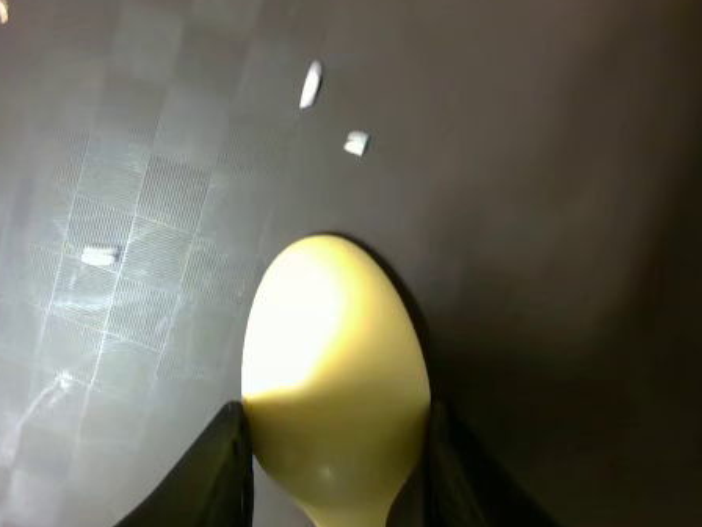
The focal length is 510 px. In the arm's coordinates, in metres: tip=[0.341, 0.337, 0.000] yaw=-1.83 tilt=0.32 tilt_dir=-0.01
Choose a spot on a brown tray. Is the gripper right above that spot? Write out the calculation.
Brown tray: at (65, 214)
Going straight down, the gripper lands at: (322, 444)
Offset right in the image ≈ -0.051 m
Offset up in the image ≈ 0.041 m
Image right, in the arm's axes = (cos(yaw), sin(yaw)) = (cos(-1.83), sin(-1.83)) = (-0.256, -0.967)
Image up, in the arm's axes = (-sin(yaw), cos(yaw)) = (0.967, -0.256)
Move = offset right * image right + offset up * image up = -0.051 * (-0.256, -0.967) + 0.041 * (0.967, -0.256) = (0.053, 0.039) m
Target = tip + move = (0.341, 0.337) + (0.053, 0.039) = (0.394, 0.376) m
Length of the move = sqrt(0.053^2 + 0.039^2) = 0.066 m
Lined up (within 0.02 m)? 0.066 >= 0.02, so no
